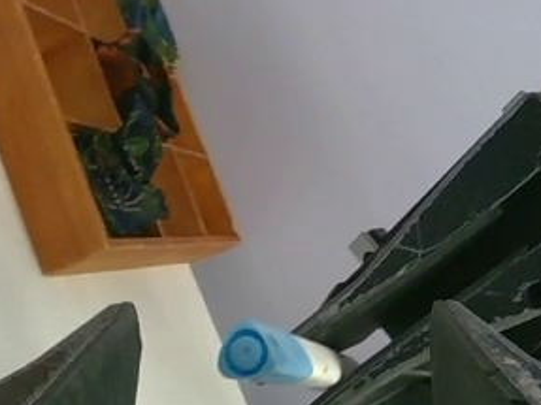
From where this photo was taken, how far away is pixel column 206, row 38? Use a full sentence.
The estimated depth of pixel column 206, row 38 from the camera is 752 millimetres.

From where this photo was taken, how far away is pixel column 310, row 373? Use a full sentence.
The estimated depth of pixel column 310, row 373 from the camera is 176 millimetres.

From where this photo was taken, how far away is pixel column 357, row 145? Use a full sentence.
The estimated depth of pixel column 357, row 145 from the camera is 716 millimetres.

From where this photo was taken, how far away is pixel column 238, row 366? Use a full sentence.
The estimated depth of pixel column 238, row 366 from the camera is 154 millimetres.

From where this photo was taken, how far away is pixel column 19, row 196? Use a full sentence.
The estimated depth of pixel column 19, row 196 from the camera is 469 millimetres.

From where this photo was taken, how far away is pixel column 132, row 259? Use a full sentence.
The estimated depth of pixel column 132, row 259 from the camera is 530 millimetres.

